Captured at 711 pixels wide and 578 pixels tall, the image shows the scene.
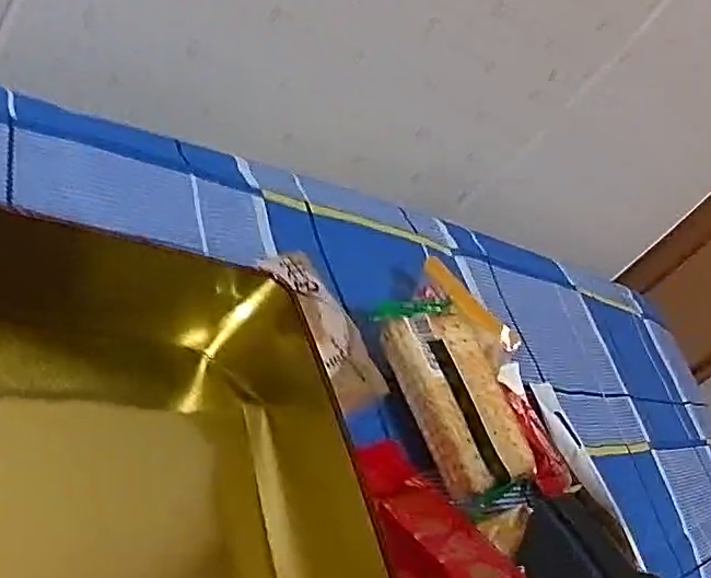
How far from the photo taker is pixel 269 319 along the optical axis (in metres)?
0.244

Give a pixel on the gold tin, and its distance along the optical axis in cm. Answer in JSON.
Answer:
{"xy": [80, 470], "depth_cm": 20.2}

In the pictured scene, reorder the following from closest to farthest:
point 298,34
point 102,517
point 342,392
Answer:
point 102,517, point 342,392, point 298,34

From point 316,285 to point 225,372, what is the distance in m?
0.068

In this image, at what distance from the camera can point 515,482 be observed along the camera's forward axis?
0.294 m

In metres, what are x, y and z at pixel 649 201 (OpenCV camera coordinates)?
(0.323, -0.093, 0.684)

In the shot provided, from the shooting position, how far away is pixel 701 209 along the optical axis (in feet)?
2.513

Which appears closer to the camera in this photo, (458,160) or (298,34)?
(298,34)

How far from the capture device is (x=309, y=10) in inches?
13.62

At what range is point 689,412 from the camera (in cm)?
63.8

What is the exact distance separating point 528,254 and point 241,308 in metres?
0.367

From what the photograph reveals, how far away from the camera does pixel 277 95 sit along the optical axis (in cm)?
38.6

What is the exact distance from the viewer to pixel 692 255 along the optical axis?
865 millimetres

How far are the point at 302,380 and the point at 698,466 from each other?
1.651 feet

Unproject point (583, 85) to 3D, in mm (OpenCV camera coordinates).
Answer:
(180, -154, 484)

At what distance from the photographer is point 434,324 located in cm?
31.4

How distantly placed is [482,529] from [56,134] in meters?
0.265

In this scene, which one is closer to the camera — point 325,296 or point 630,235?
point 325,296
